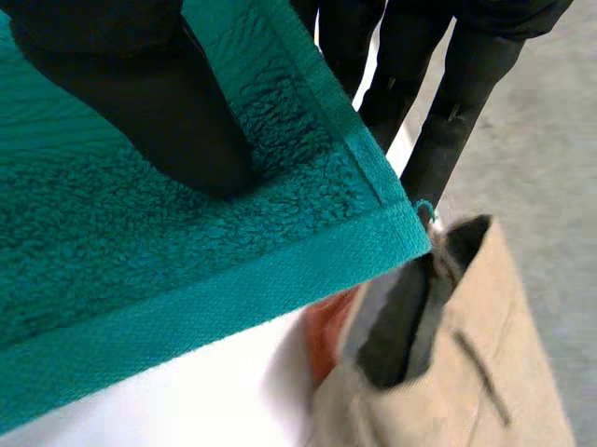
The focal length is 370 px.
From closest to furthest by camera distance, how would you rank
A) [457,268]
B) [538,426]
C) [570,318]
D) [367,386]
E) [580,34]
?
[367,386] → [538,426] → [457,268] → [580,34] → [570,318]

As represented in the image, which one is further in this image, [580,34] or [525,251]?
[525,251]

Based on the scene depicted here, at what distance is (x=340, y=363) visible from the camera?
164 mm

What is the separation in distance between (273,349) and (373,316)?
64 millimetres

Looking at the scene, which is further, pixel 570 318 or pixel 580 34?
pixel 570 318

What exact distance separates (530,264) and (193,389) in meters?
0.547

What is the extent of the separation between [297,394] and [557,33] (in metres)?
0.515

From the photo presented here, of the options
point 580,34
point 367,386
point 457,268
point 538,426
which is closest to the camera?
point 367,386

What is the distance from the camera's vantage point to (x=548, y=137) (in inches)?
19.06

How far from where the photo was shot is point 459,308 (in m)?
0.168

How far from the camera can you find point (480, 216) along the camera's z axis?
23.7 cm

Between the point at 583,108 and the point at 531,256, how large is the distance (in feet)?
0.698

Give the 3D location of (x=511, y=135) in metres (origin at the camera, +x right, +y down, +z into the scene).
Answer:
(0.300, -0.118, 0.505)

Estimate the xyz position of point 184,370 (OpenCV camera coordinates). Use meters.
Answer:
(-0.052, 0.071, 0.173)

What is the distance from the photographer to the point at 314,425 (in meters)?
0.227

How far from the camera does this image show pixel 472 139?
0.532m

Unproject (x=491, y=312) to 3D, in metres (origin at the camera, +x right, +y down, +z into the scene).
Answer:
(0.098, 0.046, 0.183)

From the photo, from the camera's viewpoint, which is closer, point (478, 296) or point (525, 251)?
point (478, 296)

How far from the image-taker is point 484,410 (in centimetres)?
15.2

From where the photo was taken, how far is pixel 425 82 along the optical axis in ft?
1.760

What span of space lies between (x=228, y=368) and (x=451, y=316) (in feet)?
0.373

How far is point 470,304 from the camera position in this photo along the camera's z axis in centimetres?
17.5

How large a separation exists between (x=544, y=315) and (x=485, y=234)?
44.6 cm
